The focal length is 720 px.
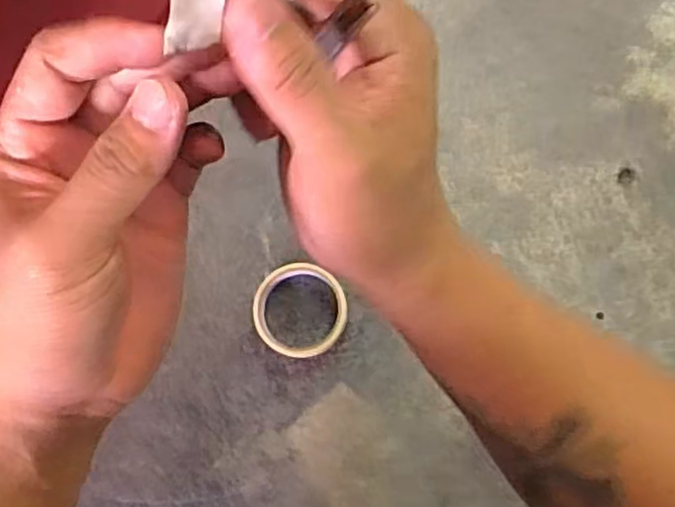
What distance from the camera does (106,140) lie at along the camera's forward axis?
8.45 inches

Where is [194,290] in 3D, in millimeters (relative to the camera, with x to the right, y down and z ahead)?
(-145, 37, 725)

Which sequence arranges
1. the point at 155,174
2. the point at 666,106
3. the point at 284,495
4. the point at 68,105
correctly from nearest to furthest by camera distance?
1. the point at 155,174
2. the point at 68,105
3. the point at 284,495
4. the point at 666,106

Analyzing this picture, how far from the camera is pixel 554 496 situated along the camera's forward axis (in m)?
0.33

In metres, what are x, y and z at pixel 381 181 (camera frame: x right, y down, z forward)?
(0.014, -0.024, 0.237)

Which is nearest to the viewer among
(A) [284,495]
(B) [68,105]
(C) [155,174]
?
(C) [155,174]

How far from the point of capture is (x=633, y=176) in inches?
29.90

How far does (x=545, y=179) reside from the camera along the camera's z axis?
76.0 cm

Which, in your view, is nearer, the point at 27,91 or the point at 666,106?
the point at 27,91

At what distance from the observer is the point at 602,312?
0.75 metres

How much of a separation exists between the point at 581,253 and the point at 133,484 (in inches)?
19.83

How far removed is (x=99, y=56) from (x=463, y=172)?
57.3 centimetres

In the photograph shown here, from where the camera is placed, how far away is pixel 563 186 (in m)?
0.76

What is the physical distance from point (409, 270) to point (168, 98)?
0.381 feet

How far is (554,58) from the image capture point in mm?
783

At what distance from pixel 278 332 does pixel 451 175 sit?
0.798 feet

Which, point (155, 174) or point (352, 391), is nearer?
point (155, 174)

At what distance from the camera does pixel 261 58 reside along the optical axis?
0.21 metres

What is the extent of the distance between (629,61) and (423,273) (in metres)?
0.62

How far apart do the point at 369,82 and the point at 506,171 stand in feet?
1.77

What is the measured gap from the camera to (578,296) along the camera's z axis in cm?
74.4

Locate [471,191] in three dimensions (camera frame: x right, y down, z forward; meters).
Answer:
(0.139, -0.064, 0.757)

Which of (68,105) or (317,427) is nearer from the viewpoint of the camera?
(68,105)
